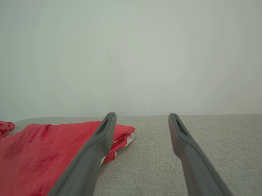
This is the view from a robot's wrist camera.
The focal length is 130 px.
Q: i need the depth for the red garment at (32, 152)
1: 22 centimeters
2: 47 centimeters
A: 1
Q: Estimate the distance from the camera to the point at (67, 111).
1: 43 centimeters
2: 82 centimeters
A: 2
Q: Is the point at (80, 100) more remote from the camera than the point at (228, 104)?
1: No
2: Yes
A: 2
Q: As seen in the photo, which lies farther from the camera: the point at (228, 91) or the point at (36, 24)?
1: the point at (36, 24)
2: the point at (228, 91)
A: 1
Q: Is the point at (57, 42) more distant from the camera than 200 centimeters?
1: No
2: Yes
A: 1
Q: So how far is the point at (80, 100) from the red garment at (32, 152)?
1: 37 centimeters
2: 57 centimeters
A: 2
